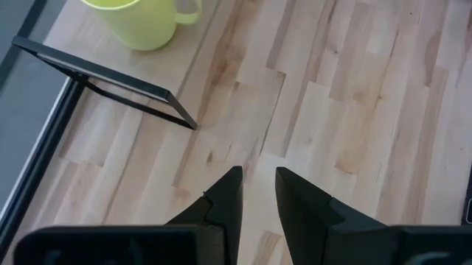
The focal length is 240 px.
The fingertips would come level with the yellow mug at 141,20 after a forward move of 17 cm.
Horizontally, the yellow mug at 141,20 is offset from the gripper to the left.
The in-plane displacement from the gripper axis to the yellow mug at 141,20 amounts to 11 cm to the left and 8 cm up.
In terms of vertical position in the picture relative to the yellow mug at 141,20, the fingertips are further down.
